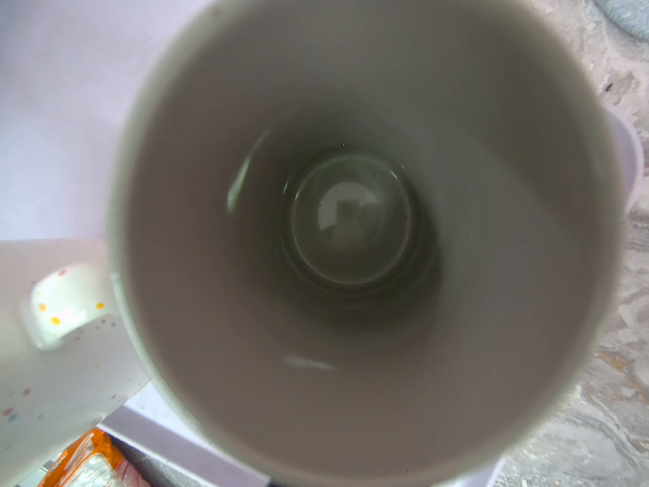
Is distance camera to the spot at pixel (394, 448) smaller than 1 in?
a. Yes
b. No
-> b. No
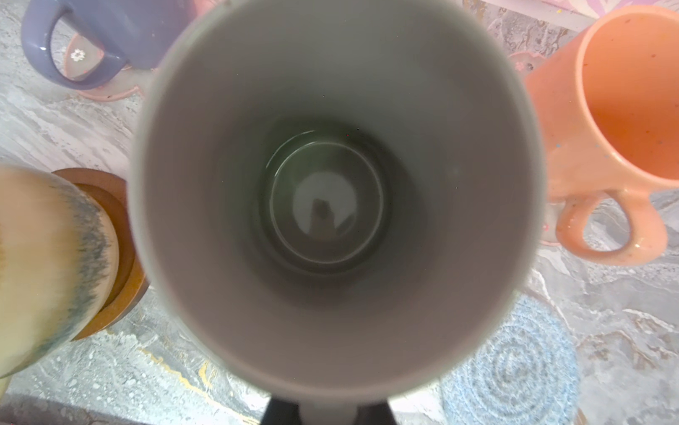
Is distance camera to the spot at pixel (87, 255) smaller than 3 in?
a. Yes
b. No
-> b. No
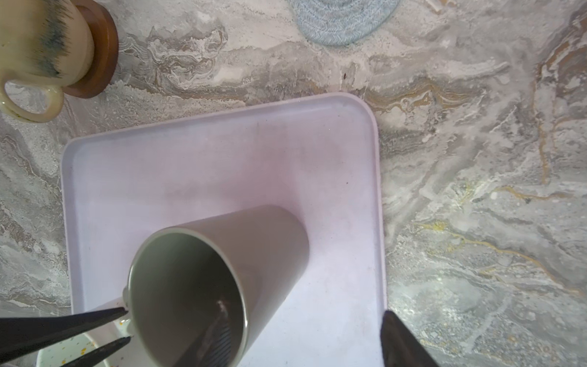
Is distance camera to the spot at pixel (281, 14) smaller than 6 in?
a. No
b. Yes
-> a. No
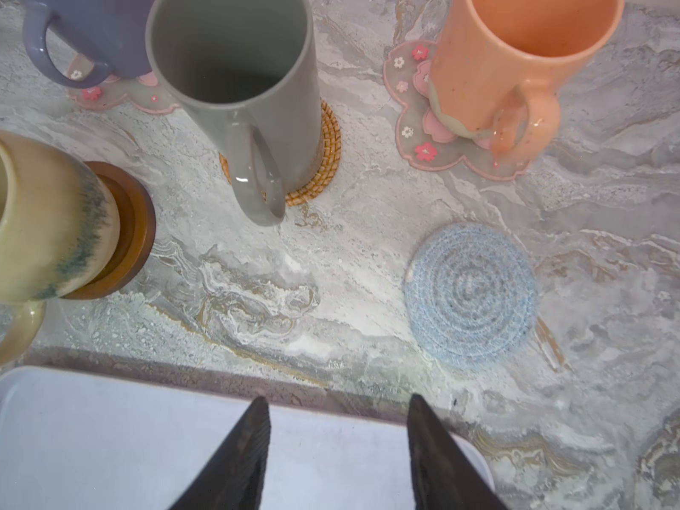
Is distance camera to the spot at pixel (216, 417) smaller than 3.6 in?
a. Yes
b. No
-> b. No
